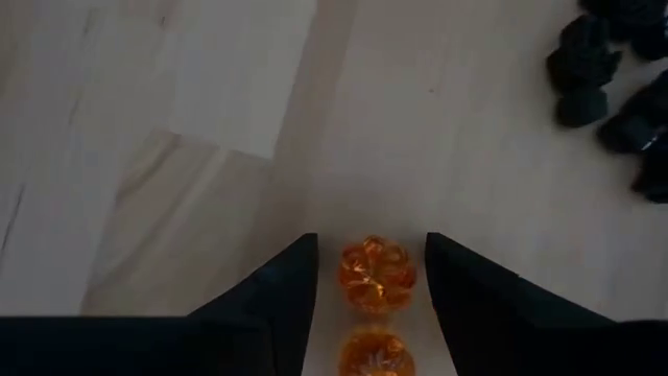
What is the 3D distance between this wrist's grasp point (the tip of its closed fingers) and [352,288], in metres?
0.015

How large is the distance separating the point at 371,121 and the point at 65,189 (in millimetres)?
99

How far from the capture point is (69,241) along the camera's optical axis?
0.105 m

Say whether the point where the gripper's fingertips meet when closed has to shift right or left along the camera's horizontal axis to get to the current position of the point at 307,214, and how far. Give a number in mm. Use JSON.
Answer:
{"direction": "left", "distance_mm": 19}

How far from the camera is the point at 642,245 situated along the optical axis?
0.112m

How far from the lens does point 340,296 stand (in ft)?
0.350

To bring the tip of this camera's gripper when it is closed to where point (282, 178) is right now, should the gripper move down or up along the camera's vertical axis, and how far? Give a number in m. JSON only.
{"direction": "up", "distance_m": 0.022}

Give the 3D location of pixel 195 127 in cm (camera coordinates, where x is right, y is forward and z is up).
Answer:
(-4.4, 10.8, 2.0)

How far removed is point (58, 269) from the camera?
0.104 metres

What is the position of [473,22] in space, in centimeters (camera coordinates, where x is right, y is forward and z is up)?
(4.7, 11.4, 5.6)

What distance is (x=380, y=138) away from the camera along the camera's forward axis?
0.362 ft

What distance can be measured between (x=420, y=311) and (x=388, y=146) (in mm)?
53

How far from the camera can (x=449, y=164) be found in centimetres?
11.1

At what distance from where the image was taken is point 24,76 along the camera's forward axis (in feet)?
0.352

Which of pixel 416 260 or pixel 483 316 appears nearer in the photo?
pixel 483 316

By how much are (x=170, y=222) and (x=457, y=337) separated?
88 millimetres

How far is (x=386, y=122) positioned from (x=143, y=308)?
9.6 cm

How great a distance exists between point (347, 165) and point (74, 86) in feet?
0.297

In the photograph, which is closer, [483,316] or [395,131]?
[483,316]

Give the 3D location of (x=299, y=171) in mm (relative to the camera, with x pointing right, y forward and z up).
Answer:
(-11, 109, 6)

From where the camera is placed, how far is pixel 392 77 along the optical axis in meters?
0.112

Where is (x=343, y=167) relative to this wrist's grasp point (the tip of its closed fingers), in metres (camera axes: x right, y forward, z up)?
(-0.007, 0.000, 0.026)

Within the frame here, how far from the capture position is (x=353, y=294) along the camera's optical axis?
0.326 ft

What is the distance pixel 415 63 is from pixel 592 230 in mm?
80

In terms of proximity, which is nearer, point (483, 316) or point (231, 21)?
point (483, 316)
